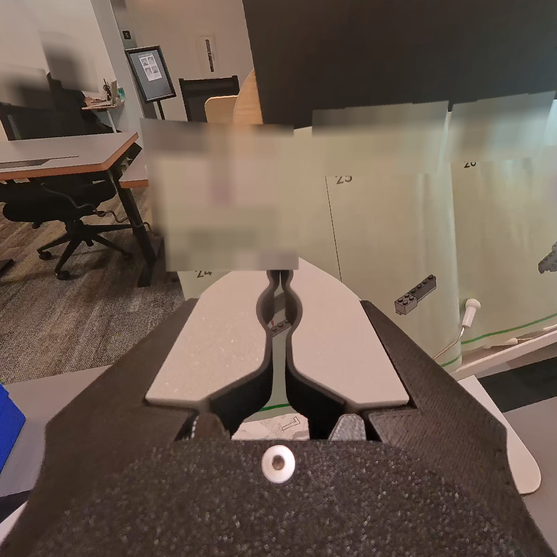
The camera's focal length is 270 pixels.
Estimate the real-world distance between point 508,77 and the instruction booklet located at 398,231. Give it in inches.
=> 5.3 in.
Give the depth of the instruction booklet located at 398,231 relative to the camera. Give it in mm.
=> 167 mm.
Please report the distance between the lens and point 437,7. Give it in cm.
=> 15.9 cm.
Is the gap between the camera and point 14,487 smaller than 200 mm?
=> No.
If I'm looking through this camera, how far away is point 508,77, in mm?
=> 180 mm.
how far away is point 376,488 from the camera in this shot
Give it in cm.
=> 4.6 cm.
